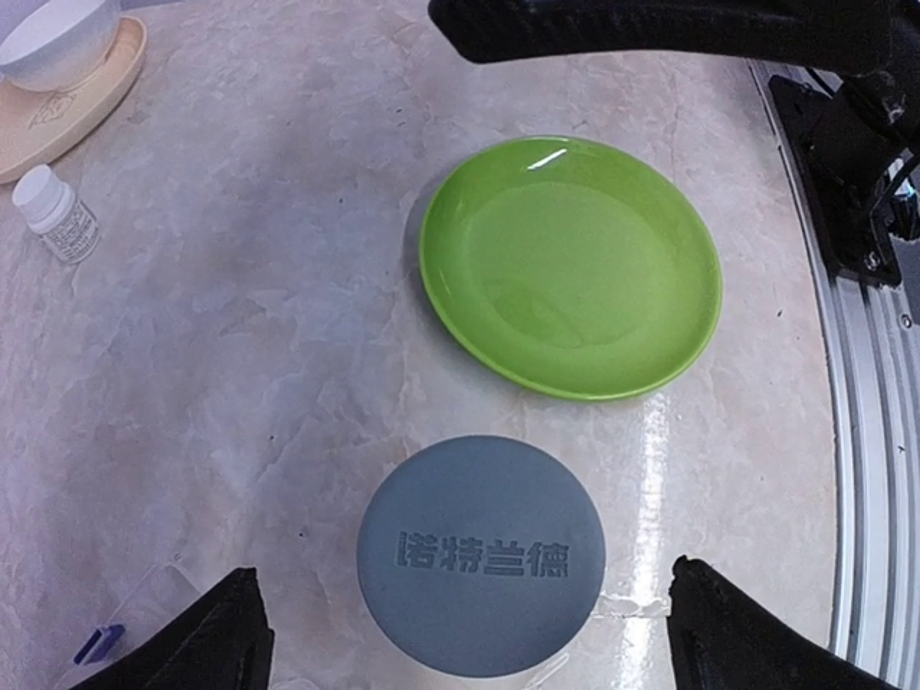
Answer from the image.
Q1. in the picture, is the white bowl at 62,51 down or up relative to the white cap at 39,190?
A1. Up

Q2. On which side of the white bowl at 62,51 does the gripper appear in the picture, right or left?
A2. Right

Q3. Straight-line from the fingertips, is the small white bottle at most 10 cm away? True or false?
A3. False

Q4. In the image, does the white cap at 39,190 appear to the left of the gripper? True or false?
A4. True

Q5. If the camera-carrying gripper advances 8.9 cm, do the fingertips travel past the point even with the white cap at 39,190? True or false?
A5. False

